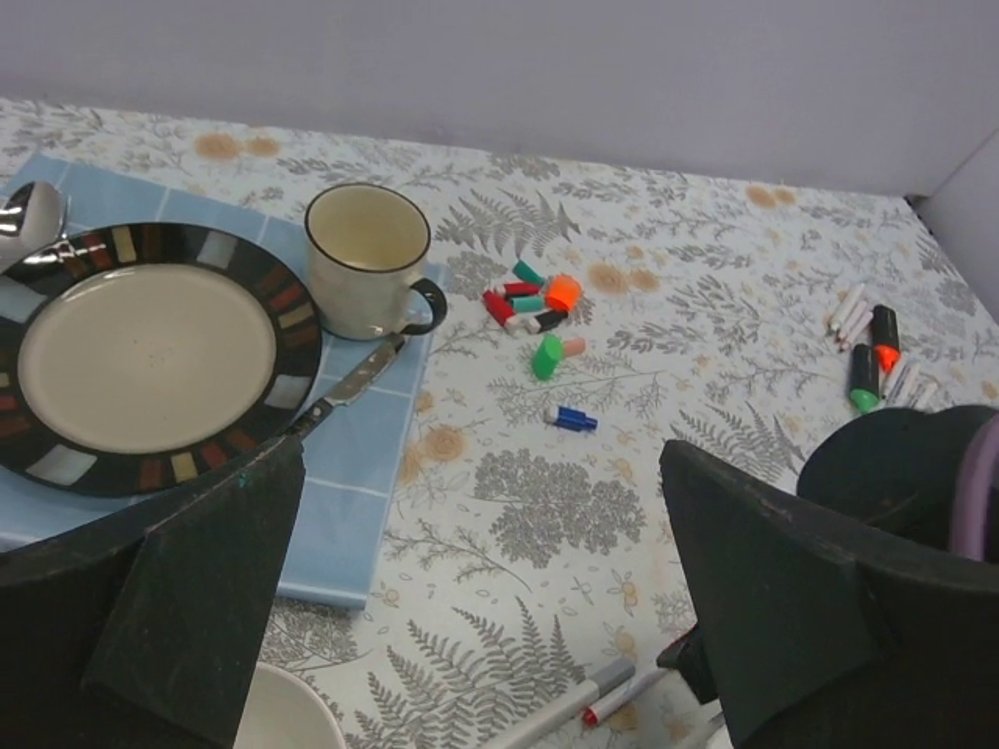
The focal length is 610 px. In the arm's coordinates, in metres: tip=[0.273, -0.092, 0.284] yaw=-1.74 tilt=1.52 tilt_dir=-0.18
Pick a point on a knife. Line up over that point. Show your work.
Knife: pixel (369, 370)
Spot straight below the gripper: (366, 674)
Gap right in the image ~ -0.025 m
Gap up in the image ~ 0.210 m
Image right, in the arm's axes = (cos(yaw), sin(yaw)) = (cos(-1.74), sin(-1.74)) = (-0.168, -0.986)
Image up, in the arm's axes = (-sin(yaw), cos(yaw)) = (0.986, -0.168)
Move = gap right * image right + gap up * image up = -0.025 * (-0.168, -0.986) + 0.210 * (0.986, -0.168) = (0.211, -0.011) m
Target = tip + move = (0.273, -0.092) + (0.211, -0.011) = (0.484, -0.103) m
Distance to move = sqrt(0.211**2 + (-0.011)**2) = 0.211 m
Lined up to begin with (within 0.02 m)? 0.211 >= 0.02, so no
